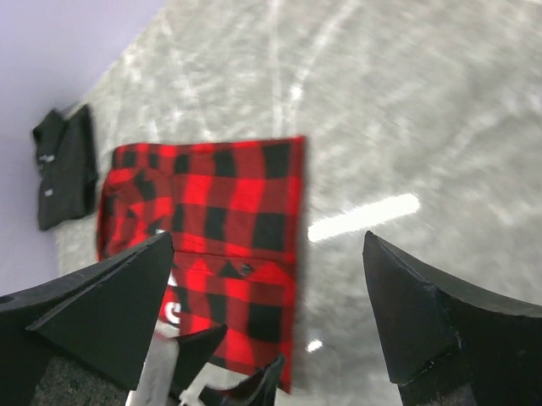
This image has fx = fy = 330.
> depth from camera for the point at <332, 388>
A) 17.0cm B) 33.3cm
B
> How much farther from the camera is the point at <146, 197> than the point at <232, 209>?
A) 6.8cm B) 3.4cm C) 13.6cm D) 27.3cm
C
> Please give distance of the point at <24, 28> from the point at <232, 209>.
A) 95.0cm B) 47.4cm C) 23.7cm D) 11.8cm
B
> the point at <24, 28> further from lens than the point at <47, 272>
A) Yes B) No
B
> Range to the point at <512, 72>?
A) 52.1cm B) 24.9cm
B
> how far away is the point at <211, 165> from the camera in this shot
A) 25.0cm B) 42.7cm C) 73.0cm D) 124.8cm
B
